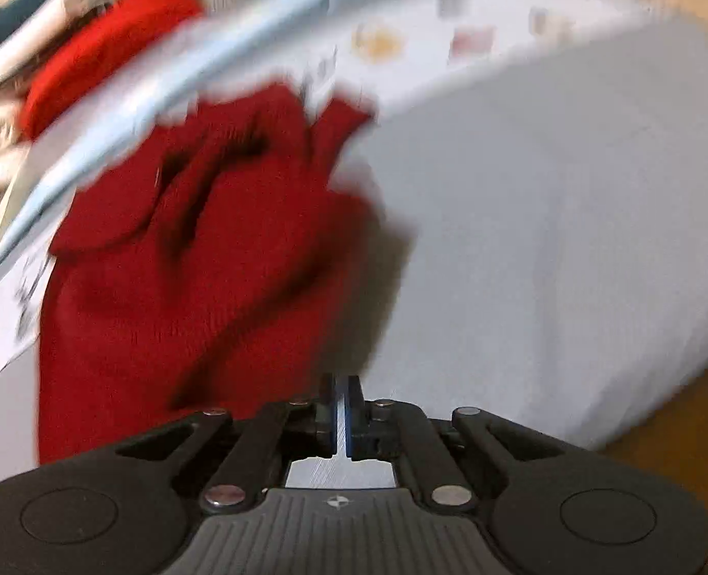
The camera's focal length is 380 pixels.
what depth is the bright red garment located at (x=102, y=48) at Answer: 62.6 cm
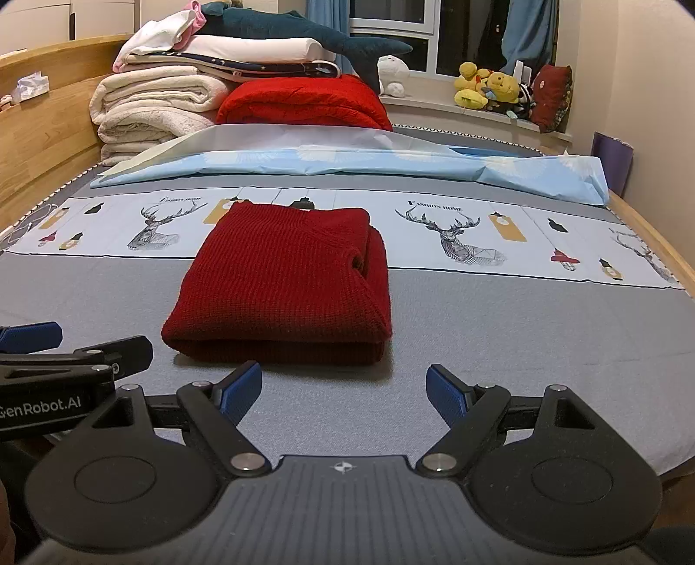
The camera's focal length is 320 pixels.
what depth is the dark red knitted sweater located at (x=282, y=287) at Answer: 33.4 cm
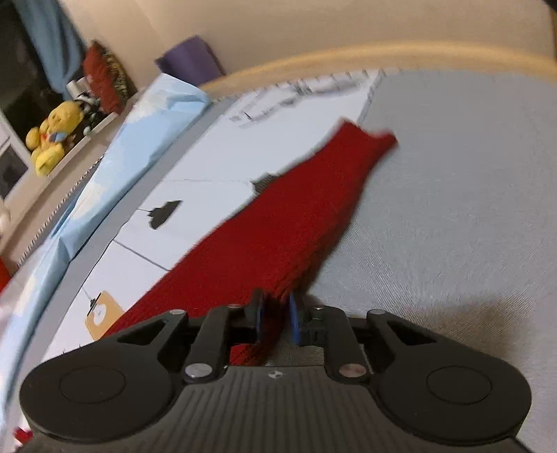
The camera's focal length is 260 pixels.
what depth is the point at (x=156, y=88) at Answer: 58.9 cm
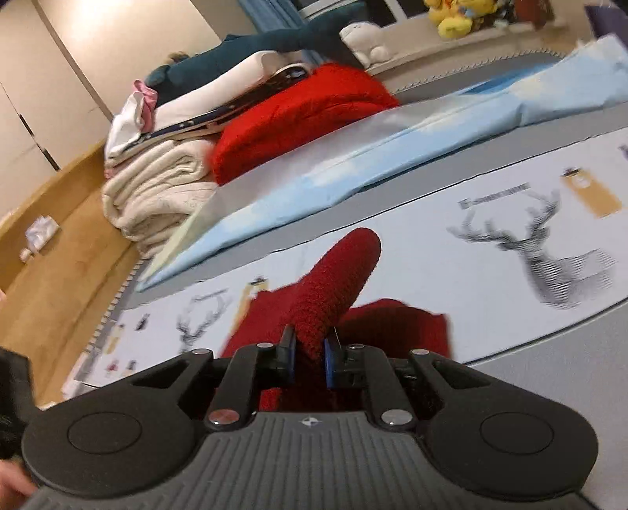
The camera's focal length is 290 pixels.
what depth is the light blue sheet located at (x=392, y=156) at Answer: 62.5 cm
